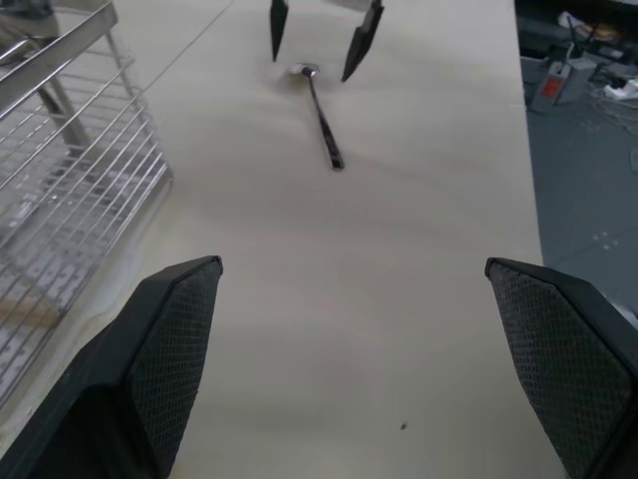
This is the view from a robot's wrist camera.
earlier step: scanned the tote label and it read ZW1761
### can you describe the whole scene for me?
a pale work table fills most of the view, with a spoon lying near the top and a metal wire rack on the left. two dark textured gripper fingers come in from the lower sides, and another pair of dark pointed tips shows at the top edge. on the right, past the table's edge, there's a grey floor with some clutter and cables.

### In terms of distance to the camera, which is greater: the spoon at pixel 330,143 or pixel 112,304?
the spoon at pixel 330,143

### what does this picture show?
a spoon lies on a pale tabletop between robot gripper fingers, with a wire rack off to the left.

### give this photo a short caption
gripper view of a spoon on a table

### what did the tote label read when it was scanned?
ZW1761

